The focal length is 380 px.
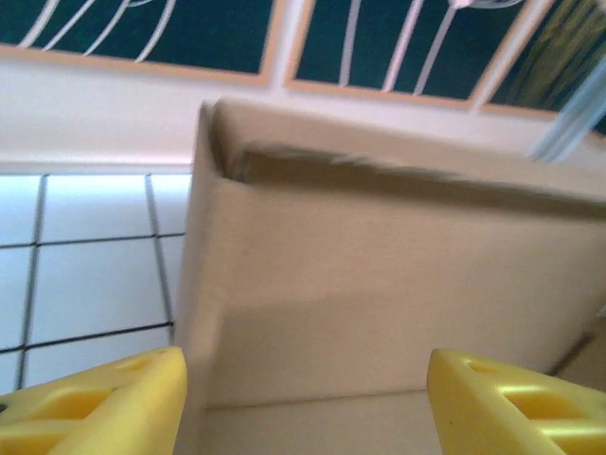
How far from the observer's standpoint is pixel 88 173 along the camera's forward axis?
0.405 meters

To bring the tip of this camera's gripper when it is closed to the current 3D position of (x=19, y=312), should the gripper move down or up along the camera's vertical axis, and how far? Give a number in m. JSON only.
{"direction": "down", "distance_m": 0.028}

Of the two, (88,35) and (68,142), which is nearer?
(88,35)

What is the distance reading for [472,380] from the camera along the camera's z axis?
73 millimetres

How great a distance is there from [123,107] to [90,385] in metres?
0.404

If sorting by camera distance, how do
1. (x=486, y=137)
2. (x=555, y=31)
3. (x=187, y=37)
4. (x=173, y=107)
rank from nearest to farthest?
(x=187, y=37)
(x=173, y=107)
(x=555, y=31)
(x=486, y=137)

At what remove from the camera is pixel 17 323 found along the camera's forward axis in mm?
275

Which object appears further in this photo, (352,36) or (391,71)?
(391,71)

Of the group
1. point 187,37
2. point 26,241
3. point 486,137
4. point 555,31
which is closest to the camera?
point 26,241

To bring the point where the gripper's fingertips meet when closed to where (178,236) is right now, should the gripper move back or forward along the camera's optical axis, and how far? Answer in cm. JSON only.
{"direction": "forward", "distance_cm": 28.3}

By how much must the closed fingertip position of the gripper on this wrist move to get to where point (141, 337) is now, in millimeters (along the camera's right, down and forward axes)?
(-127, 51, 199)

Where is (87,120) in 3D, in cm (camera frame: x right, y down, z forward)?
(-23.2, -11.8, 40.3)

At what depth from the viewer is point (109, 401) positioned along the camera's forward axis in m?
0.066

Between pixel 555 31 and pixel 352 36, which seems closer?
pixel 352 36

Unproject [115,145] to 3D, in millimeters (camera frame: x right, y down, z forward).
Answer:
(-216, -98, 432)

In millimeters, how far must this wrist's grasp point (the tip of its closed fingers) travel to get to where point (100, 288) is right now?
278

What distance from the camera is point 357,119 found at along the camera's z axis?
0.537 metres

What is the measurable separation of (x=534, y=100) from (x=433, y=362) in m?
0.717

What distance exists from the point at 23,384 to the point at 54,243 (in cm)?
12.9

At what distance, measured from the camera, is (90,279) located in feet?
1.039

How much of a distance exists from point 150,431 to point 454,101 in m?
0.621

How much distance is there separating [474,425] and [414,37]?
50.6 centimetres

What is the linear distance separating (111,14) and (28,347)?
29.6 cm

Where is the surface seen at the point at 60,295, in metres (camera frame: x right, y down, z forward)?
(-0.194, 0.053, 0.299)

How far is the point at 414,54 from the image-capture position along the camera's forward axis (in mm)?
493

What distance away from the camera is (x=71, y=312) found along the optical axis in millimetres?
292

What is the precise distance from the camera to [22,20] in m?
0.326
